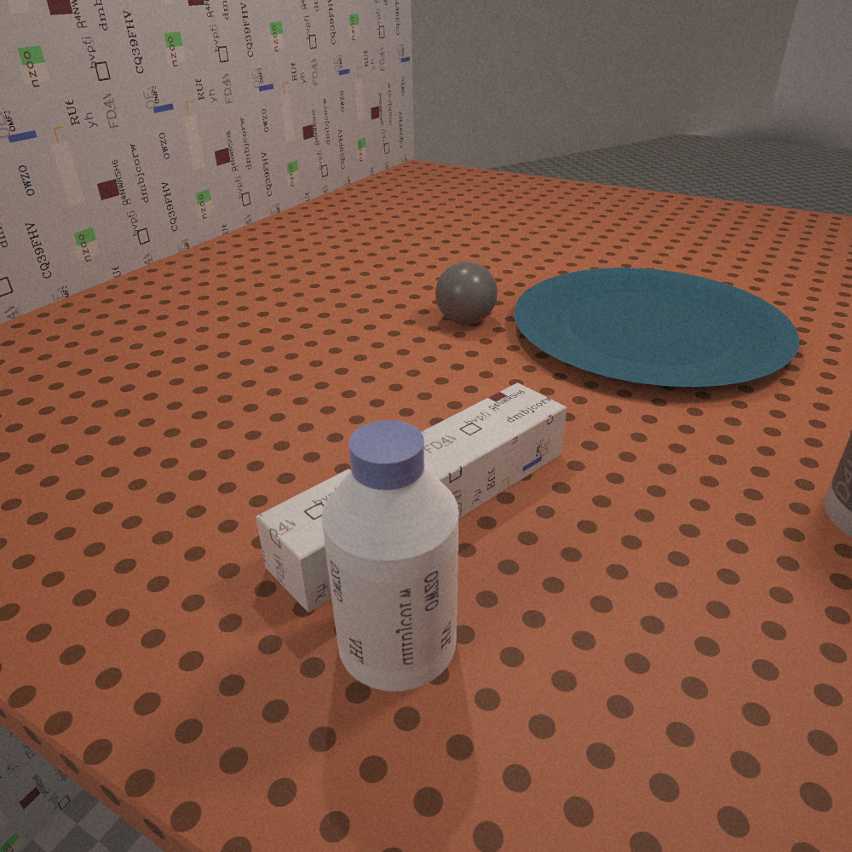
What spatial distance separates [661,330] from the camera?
61.2 centimetres

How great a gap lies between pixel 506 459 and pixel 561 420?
52 mm

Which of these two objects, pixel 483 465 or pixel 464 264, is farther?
pixel 464 264

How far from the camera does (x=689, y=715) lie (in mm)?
304

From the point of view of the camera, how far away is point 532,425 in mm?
425

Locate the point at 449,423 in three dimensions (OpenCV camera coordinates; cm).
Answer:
(1.5, -0.2, 42.9)

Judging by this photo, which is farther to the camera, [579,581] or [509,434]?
[509,434]

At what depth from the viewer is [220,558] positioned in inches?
15.27

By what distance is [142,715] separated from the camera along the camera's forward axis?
12.09 inches

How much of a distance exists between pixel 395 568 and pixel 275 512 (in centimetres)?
11.2

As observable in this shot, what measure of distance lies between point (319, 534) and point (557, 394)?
0.25m

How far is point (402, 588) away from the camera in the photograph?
27.8cm

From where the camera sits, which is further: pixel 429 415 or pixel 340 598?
pixel 429 415

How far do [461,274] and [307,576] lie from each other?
34.3 centimetres

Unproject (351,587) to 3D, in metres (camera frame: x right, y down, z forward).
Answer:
(-0.031, 0.067, 0.284)

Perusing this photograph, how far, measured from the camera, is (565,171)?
11.760 ft

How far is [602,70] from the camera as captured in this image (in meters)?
3.76
